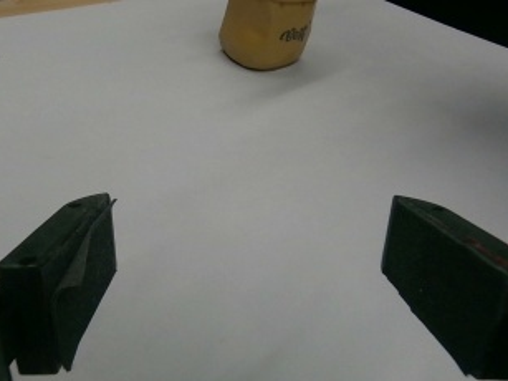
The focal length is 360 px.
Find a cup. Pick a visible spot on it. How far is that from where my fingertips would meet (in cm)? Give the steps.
Where the fingertips would meet: pixel (244, 223), depth ≈ 11.4 cm
Cup: pixel (268, 32), depth ≈ 30.4 cm
Ahead = object depth - fingertip depth = 30.4 - 11.4 = 19.0 cm
Right of the fingertips ≈ 3.7 cm
Down from the fingertips ≈ -14.9 cm
Straight-line distance = √(ahead² + right² + down²) = √(19.0² + 3.7² + (-14.9)²) = 24.4 cm
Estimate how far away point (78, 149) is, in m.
0.23
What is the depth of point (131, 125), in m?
0.25
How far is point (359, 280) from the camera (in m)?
0.19
